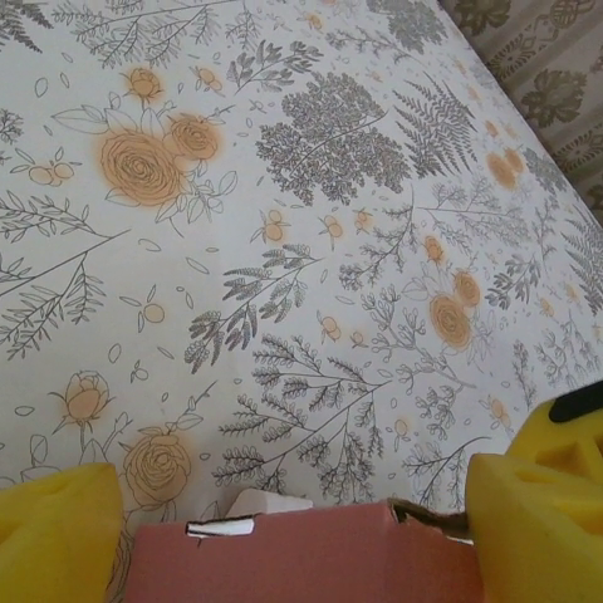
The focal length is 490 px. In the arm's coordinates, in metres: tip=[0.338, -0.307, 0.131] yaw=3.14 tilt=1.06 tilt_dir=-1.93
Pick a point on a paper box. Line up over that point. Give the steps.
Paper box: pixel (336, 553)
Spot straight below the gripper: (148, 519)
Offset right in the picture ≈ 0.007 m
Offset up in the picture ≈ -0.012 m
Picture right, in the arm's axes = (cos(yaw), sin(yaw)) = (cos(3.14), sin(3.14)) = (-1.000, 0.002)
Picture up, in the arm's axes = (-sin(yaw), cos(yaw)) = (-0.002, -1.000)
Move = offset right · picture right + offset up · picture up = 0.007 · (-1.000, 0.002) + (-0.012) · (-0.002, -1.000) = (-0.007, 0.012) m
New position = tip + move = (0.338, -0.307) + (-0.007, 0.012) = (0.331, -0.295) m
Distance to move = √((-0.007)² + 0.012²) = 0.014 m
Lined up already (within 0.02 m)? 0.014 < 0.02, so yes
